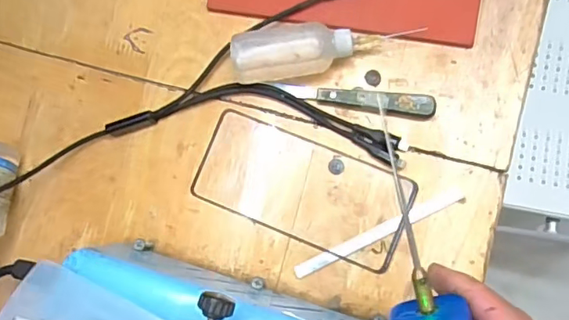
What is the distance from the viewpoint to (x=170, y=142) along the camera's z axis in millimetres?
407

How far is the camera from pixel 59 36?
0.420 meters

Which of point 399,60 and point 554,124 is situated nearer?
point 399,60

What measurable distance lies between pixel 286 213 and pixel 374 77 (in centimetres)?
12.0

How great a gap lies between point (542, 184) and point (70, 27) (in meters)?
0.544

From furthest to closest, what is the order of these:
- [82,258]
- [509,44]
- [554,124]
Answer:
[554,124] → [509,44] → [82,258]

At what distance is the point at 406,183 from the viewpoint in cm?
37.7

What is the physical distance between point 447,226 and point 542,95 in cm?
36.3

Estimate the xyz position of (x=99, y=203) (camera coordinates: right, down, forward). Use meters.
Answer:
(-0.141, 0.033, 0.408)

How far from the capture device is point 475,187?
0.374 metres

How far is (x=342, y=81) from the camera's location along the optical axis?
0.391 metres

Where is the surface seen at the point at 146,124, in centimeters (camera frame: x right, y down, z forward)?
(-10.5, -2.7, 41.0)

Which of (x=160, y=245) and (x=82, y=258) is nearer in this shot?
(x=82, y=258)

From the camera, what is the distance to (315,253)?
1.261 feet

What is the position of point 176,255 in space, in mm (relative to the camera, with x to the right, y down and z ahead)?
(-79, 70, 394)

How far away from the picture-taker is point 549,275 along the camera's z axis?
993mm

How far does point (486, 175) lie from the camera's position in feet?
1.224

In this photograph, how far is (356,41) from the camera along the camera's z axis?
373mm

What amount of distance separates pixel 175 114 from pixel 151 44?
58mm

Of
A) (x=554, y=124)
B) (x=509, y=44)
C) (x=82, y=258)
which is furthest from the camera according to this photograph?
(x=554, y=124)

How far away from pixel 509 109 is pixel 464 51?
0.053 metres

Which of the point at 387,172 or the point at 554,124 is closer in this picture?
the point at 387,172

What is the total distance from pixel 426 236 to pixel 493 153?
7.6 cm
